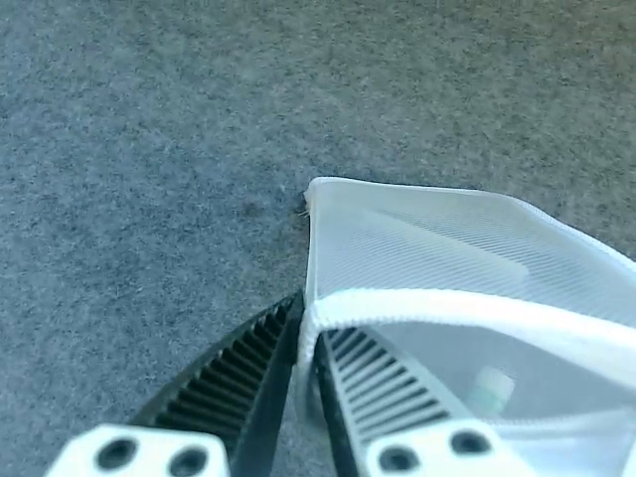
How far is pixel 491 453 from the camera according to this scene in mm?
71

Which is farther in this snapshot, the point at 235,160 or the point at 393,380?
the point at 235,160

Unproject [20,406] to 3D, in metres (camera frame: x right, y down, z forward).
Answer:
(-0.166, 0.093, 0.250)

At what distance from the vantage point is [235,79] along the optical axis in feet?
1.112

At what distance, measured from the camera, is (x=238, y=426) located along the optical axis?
8.5cm

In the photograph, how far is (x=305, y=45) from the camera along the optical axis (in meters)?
0.352

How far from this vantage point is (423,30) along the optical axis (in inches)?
14.05

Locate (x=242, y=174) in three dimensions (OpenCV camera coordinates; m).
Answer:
(-0.051, -0.045, 0.307)

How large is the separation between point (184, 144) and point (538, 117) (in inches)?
9.95

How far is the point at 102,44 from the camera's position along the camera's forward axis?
35.3cm

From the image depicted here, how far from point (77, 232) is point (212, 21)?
0.198 m

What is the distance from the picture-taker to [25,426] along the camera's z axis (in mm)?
246

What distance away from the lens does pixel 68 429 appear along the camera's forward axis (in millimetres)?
245

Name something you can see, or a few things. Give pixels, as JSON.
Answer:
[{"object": "mesh", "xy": [447, 268]}]

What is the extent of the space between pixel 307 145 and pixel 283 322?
0.210 meters

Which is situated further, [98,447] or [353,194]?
[353,194]

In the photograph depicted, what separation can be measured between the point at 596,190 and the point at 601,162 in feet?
0.076

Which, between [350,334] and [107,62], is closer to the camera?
[350,334]
